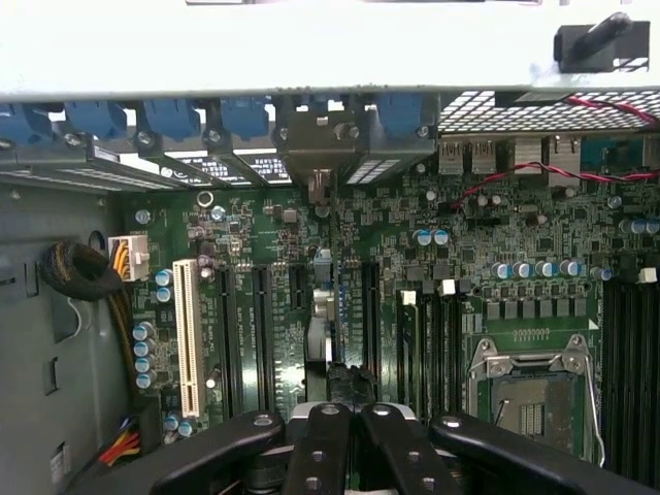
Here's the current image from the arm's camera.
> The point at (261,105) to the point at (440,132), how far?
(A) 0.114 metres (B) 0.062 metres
(A)
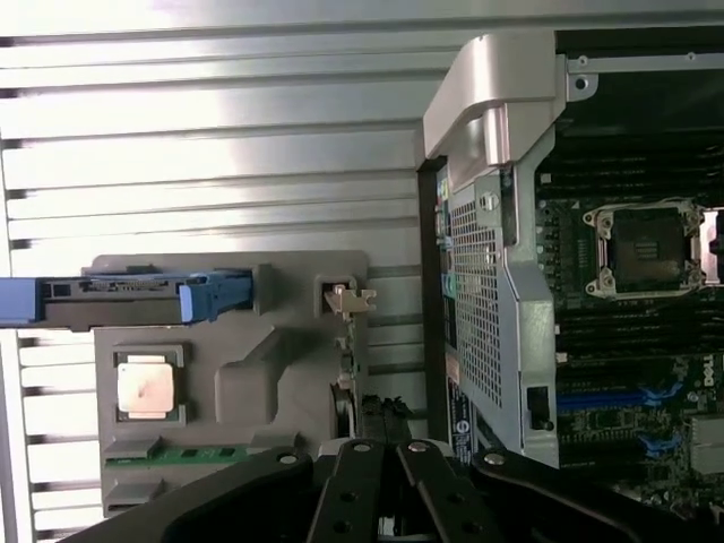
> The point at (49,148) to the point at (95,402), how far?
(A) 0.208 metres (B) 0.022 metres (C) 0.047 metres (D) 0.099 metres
(A)
